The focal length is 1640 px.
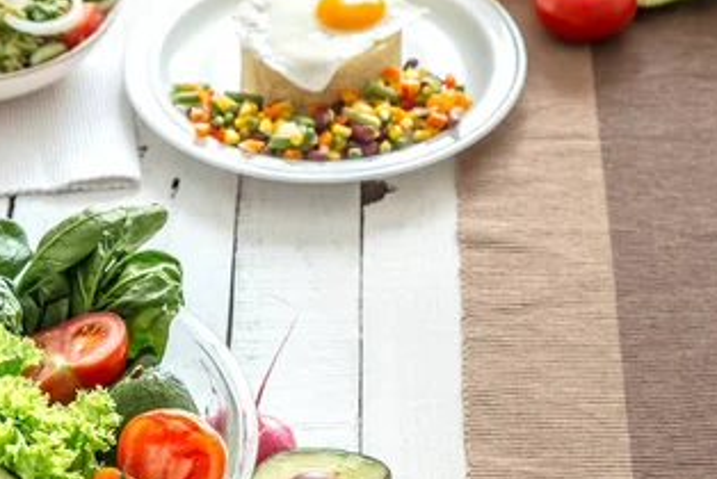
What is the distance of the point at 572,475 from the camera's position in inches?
79.5

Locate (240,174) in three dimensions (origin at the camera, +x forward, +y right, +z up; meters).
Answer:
(2.46, -0.18, 0.10)

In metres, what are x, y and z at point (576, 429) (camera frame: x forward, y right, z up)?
(2.08, 0.28, -0.24)

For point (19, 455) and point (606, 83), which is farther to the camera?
point (606, 83)

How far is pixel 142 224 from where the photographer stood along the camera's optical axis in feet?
6.43

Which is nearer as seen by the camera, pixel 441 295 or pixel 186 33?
pixel 441 295

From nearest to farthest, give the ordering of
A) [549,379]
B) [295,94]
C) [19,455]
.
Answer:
[19,455]
[549,379]
[295,94]

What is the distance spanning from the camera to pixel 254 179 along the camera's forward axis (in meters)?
2.48

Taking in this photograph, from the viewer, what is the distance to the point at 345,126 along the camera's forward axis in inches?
98.3

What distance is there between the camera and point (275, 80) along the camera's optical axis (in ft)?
8.38

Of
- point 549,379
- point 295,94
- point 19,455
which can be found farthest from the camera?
point 295,94

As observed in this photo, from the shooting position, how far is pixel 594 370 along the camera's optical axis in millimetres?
2164

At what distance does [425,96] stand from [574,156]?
0.25m

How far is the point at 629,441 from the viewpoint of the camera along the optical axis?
207cm

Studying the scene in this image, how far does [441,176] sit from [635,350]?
0.46 m

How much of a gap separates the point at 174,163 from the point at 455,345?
0.58 m

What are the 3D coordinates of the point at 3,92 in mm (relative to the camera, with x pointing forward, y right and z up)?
(2509, -541, 225)

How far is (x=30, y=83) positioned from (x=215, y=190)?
34 centimetres

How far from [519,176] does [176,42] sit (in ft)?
2.08

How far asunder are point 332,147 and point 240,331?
1.30ft

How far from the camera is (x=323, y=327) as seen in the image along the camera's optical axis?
7.29 ft

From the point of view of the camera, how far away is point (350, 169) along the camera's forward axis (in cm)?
241
